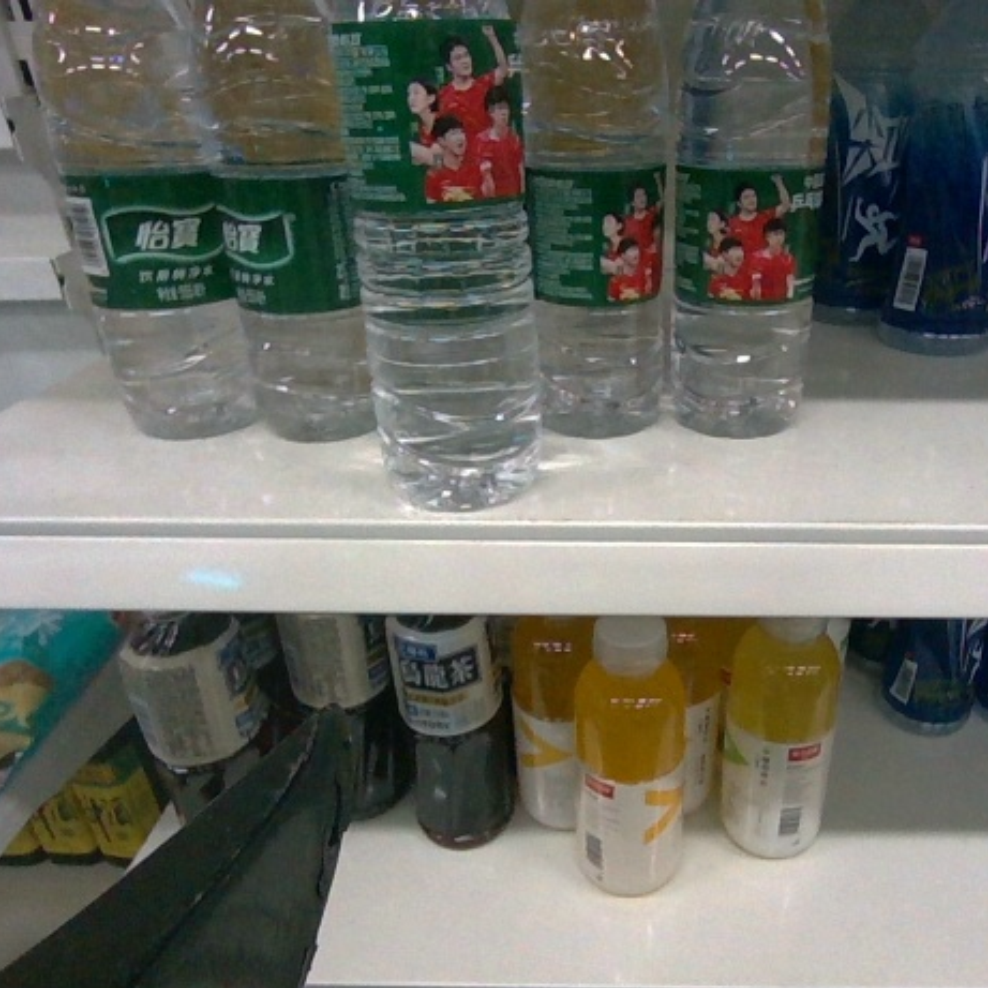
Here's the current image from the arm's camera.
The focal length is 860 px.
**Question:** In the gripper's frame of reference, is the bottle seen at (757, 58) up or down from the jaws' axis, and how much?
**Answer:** up by 6.4 cm

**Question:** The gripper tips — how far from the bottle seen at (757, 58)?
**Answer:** 31.0 cm

